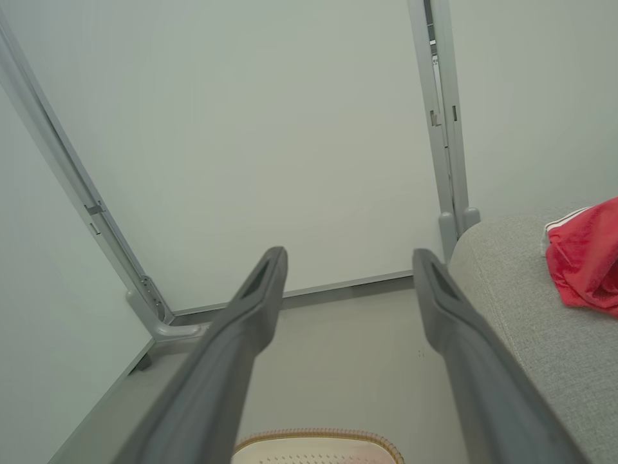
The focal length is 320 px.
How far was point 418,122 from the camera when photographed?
746 mm

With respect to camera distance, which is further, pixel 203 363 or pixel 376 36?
pixel 376 36

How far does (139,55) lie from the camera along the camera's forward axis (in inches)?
31.30

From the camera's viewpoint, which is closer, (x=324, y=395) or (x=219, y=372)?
(x=219, y=372)

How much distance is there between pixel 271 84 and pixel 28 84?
2.104ft

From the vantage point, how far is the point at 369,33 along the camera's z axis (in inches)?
27.10

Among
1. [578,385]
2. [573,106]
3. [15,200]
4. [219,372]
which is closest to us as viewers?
[219,372]

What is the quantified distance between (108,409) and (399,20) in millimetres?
1257

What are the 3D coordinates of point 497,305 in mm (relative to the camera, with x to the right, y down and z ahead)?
(222, 86, 352)

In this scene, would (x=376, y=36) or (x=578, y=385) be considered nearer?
(x=578, y=385)

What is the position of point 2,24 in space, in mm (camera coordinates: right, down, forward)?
(-771, -521, 804)

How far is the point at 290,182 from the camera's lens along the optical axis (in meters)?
0.870

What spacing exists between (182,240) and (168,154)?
0.263m

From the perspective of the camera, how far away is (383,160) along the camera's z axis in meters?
0.800

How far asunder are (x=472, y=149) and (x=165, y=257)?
954 millimetres

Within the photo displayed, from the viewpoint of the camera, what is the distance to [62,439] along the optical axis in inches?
28.55

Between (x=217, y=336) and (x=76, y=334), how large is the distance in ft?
3.090

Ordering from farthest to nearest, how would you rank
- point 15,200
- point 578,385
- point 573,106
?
point 15,200, point 573,106, point 578,385

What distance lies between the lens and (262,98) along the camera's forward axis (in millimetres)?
790

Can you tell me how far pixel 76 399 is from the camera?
77.4 centimetres

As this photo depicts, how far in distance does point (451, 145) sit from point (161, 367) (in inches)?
41.75

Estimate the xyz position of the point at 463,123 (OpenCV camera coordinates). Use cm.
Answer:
(37.0, -26.1, 72.4)

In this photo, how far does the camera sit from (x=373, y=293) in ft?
3.294
